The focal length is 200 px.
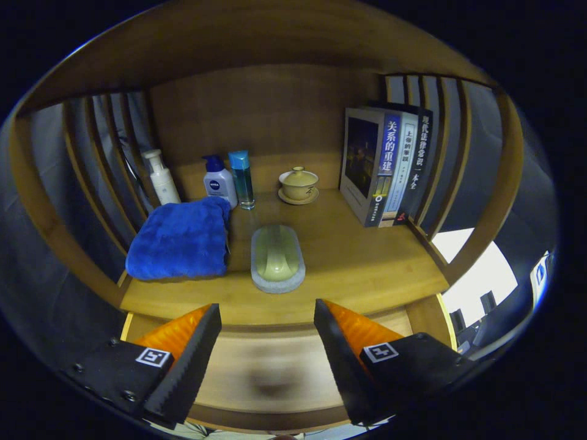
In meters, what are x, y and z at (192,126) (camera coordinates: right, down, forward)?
(-0.219, -0.249, 0.363)

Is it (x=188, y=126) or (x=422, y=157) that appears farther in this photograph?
(x=188, y=126)

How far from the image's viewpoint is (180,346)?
0.07m

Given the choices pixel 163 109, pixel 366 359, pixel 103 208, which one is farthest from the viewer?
pixel 163 109

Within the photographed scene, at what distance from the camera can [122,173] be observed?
0.25 meters

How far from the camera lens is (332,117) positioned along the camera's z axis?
394 millimetres

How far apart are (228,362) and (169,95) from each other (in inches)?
25.27

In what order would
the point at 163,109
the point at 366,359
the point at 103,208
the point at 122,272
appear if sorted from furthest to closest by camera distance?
the point at 163,109, the point at 122,272, the point at 103,208, the point at 366,359

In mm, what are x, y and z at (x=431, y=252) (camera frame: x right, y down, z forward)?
(263, 65, 307)

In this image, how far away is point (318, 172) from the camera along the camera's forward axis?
0.49 m

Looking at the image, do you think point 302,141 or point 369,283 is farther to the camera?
point 302,141

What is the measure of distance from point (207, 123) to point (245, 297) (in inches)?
16.08

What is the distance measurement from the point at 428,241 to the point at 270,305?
311 mm

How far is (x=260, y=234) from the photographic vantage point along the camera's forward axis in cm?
31.7

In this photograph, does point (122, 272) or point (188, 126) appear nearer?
point (122, 272)

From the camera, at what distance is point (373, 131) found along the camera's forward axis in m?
0.29

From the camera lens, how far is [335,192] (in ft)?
1.67

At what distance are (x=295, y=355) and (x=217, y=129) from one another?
54.5 centimetres

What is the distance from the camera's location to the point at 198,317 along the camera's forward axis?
0.11m

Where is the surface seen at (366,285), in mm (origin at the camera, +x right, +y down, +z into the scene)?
(111, 109, 269)

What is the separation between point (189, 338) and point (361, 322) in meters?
0.10

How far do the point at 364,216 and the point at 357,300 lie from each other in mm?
195

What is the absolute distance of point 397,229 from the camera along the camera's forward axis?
37.8 centimetres
